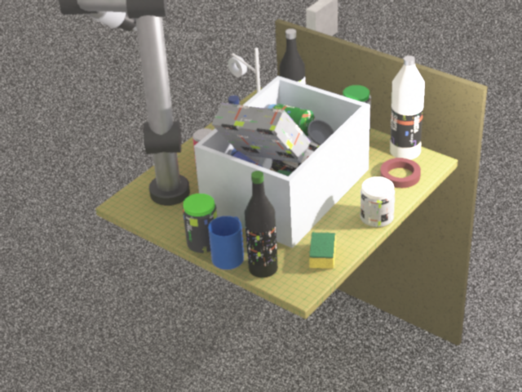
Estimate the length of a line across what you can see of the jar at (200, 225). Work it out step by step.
Actual span ≈ 15.7 cm
Edges: (198, 193), (203, 253)
Span in the image = √((203 − 198)² + (253 − 193)²) = 60 px
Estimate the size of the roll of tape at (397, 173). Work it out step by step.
Actual span ≈ 11.2 cm
Edges: (380, 173), (420, 173)
Span in the image = 420 − 380 = 40 px
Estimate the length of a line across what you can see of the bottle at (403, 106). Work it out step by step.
Actual span ≈ 8.6 cm
Edges: (391, 106), (422, 108)
Span in the image = √((422 − 391)² + (108 − 106)²) = 31 px
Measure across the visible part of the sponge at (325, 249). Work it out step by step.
Actual span ≈ 6.2 cm
Edges: (310, 249), (334, 250)
Span in the image = √((334 − 310)² + (250 − 249)²) = 24 px
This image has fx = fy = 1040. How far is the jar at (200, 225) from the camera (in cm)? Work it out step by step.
Depth = focal length × actual span ÷ span in the image = 1040 × 15.7 ÷ 60 = 272.1 cm
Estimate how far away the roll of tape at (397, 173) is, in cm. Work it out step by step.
Depth = focal length × actual span ÷ span in the image = 1040 × 11.2 ÷ 40 = 291.2 cm
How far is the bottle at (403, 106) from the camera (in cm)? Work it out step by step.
Depth = focal length × actual span ÷ span in the image = 1040 × 8.6 ÷ 31 = 288.5 cm
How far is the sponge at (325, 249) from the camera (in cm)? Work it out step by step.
Depth = focal length × actual span ÷ span in the image = 1040 × 6.2 ÷ 24 = 268.7 cm
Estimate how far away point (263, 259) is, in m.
2.59
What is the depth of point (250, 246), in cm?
257.9
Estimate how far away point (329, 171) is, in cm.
275.8
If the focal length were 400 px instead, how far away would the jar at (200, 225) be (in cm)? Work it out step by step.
Depth = focal length × actual span ÷ span in the image = 400 × 15.7 ÷ 60 = 104.7 cm
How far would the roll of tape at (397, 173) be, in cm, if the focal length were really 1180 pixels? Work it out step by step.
Depth = focal length × actual span ÷ span in the image = 1180 × 11.2 ÷ 40 = 330.4 cm
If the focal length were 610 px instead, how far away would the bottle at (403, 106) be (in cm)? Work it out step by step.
Depth = focal length × actual span ÷ span in the image = 610 × 8.6 ÷ 31 = 169.2 cm
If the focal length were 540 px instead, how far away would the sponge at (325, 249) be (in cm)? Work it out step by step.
Depth = focal length × actual span ÷ span in the image = 540 × 6.2 ÷ 24 = 139.5 cm
